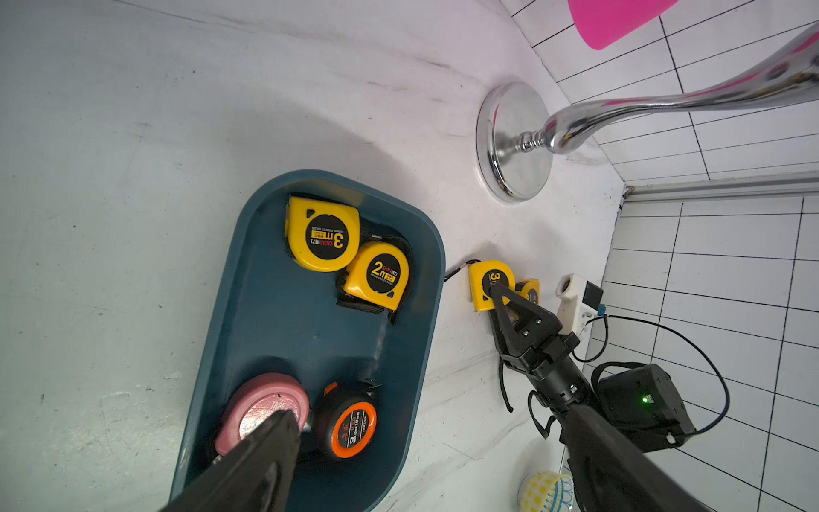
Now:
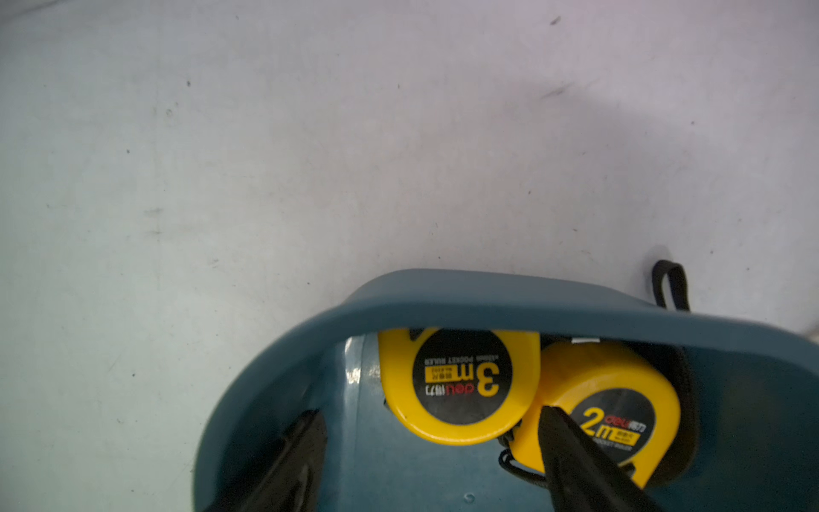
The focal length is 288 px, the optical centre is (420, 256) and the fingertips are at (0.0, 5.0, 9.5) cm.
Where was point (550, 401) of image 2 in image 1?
[362, 256]
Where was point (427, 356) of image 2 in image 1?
[313, 226]
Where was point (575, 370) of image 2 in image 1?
[372, 245]
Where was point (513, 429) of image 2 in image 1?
[346, 268]
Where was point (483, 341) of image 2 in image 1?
[338, 223]
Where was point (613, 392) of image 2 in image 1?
[386, 255]
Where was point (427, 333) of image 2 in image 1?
[314, 215]
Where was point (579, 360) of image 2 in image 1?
[373, 242]
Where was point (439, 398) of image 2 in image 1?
[316, 245]
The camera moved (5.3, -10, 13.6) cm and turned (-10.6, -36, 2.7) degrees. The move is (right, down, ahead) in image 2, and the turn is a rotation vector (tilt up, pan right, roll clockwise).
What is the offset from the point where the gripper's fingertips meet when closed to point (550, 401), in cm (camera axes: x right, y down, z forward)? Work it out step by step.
In image 1: (362, 256)
Lens distortion: small
Corrected for the turn = (362, 256) rotated by (10.6, 36, -2.7) degrees = (552, 196)
Parallax in y = 196 − 401 = -205 px
Pixels from centre = 196 − 256 = -60 px
Depth = (focal length × move down − pixels from centre × move ahead) / parallax = (288 × (-10) − (-60) × 13.6) / (-205) = (-2880 − (-816)) / (-205) = -2064 / (-205) = 10.1 cm
Right of the camera ≈ 4.5 cm
Down from the camera ≈ 4.7 cm
From the fingertips = (right, down, depth) − fingertips = (4.5, 4.7, 10.1) − (0.0, 5.0, 9.5) = (4.5, -0.3, 0.6) cm
Would the fingertips close on that exact spot? maybe
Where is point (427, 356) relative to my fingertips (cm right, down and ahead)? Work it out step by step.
In image 1: (313, 226)
Lens distortion: small
Corrected for the turn = (313, 226) rotated by (10.6, 36, -2.7) degrees = (498, 171)
Parallax in y = 171 − 356 = -185 px
Pixels from centre = 171 − 256 = -85 px
Depth = (focal length × move down − pixels from centre × move ahead) / parallax = (288 × (-10) − (-85) × 13.6) / (-185) = (-2880 − (-1156)) / (-185) = -1724 / (-185) = 9.3 cm
Right of the camera ≈ 0.2 cm
Down from the camera ≈ 3.0 cm
From the fingertips = (right, down, depth) − fingertips = (0.2, 3.0, 9.3) − (0.0, 5.0, 9.5) = (0.2, -2.0, -0.2) cm
Would the fingertips close on that exact spot? no
